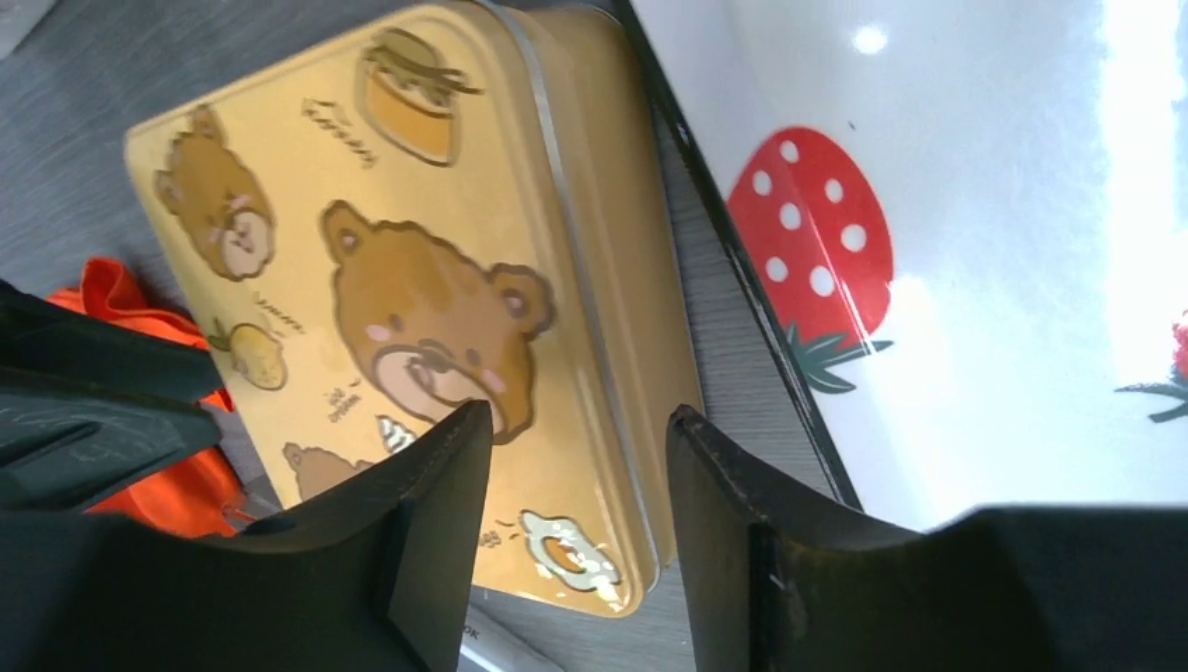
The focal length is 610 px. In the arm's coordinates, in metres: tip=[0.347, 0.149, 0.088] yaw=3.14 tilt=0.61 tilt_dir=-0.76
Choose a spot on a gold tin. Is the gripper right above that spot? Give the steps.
Gold tin: at (402, 195)
Where the gripper would land: (591, 398)
Error right in the picture ≈ -0.054 m
Error up in the picture ≈ 0.047 m
Picture right, in the arm's axes = (cos(yaw), sin(yaw)) = (cos(3.14), sin(3.14)) = (-1.000, 0.002)
Picture up, in the arm's axes = (-sin(yaw), cos(yaw)) = (-0.002, -1.000)
Move = error right × picture right + error up × picture up = -0.054 × (-1.000, 0.002) + 0.047 × (-0.002, -1.000) = (0.054, -0.047) m
Target = tip + move = (0.347, 0.149) + (0.054, -0.047) = (0.401, 0.102) m
Distance to move = √(0.054² + (-0.047)²) = 0.072 m
Lined up (within 0.02 m)? 0.072 ≥ 0.02, so no
